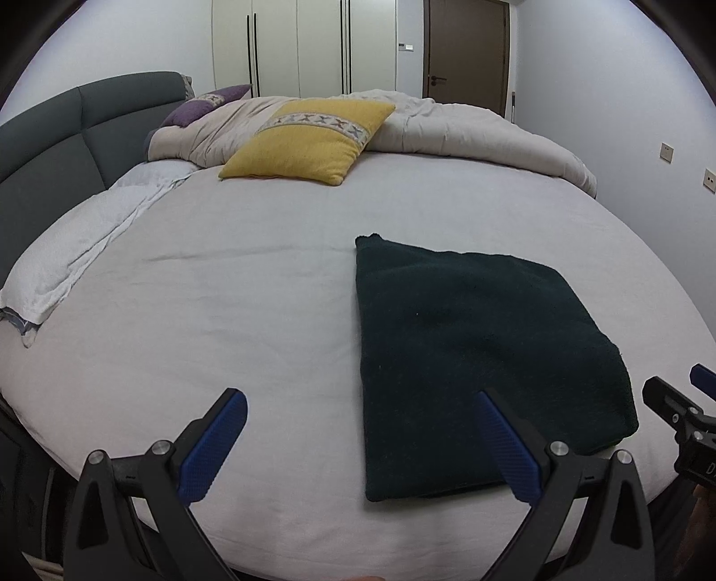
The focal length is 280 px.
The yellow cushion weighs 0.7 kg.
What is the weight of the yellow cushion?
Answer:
0.7 kg
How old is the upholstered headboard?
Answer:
I can't tell its age from the photo.
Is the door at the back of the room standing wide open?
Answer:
No, it's closed.
Where along the depth axis is the bed at (269, 313), counting from the camera (m)? Just the number.
Answer:
0.28
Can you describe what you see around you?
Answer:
I'm looking across a bed with a pale sheet, where a dark folded cloth item lies near my gripper. Farther back are a yellow cushion, a purple cushion and a rumpled beige duvet. Behind the bed are pale wardrobe doors and a brown door.
Determine whether the yellow cushion at (309, 141) is located at a distance greater than 1m from the camera. Return a boolean.
Answer:
false
distance from camera to the point at (516, 349) (m)? Just the number.
Answer:
0.22
